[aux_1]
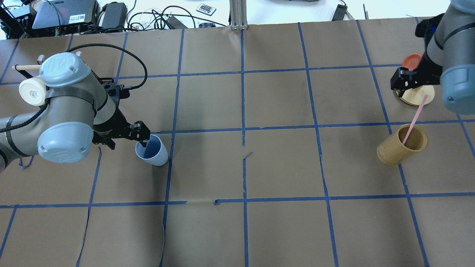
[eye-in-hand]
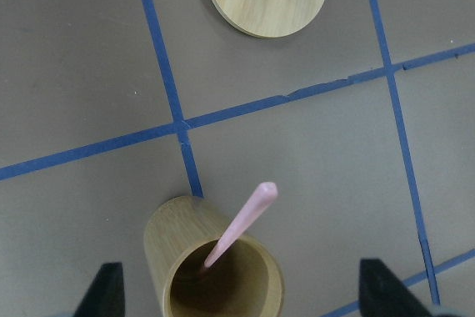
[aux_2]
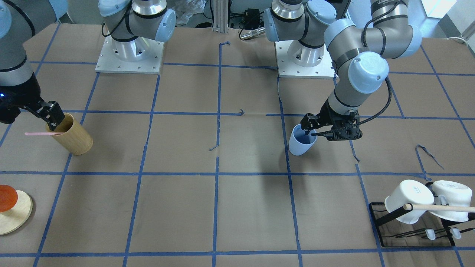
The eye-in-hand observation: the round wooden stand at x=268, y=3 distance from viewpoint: 37 cm
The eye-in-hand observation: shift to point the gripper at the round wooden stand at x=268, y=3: Right by 4 cm / up by 16 cm
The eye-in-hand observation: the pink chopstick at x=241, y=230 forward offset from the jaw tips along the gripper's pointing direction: 5 cm
